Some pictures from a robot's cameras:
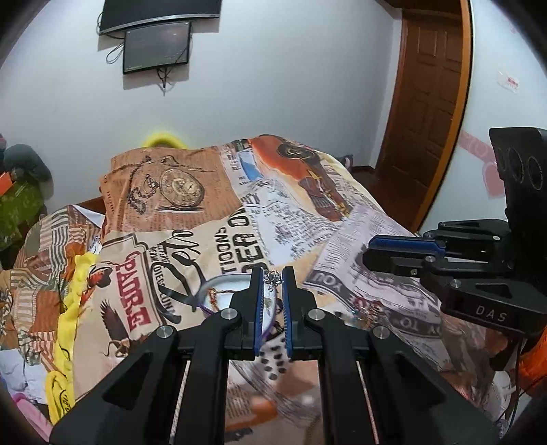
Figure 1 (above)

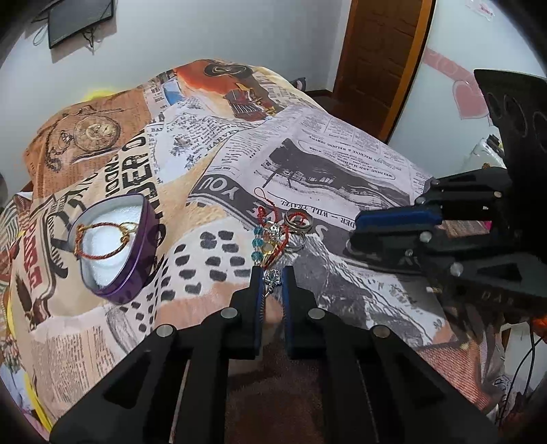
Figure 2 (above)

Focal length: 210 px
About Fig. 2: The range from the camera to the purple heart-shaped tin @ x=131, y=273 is 5.4 in.
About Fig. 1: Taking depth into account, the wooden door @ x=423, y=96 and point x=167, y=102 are 82.5 in apart.
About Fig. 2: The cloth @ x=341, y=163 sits 9.8 in from the camera.
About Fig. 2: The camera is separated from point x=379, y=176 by 9.1 in.
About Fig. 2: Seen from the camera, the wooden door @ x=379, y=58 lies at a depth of 48.8 in.
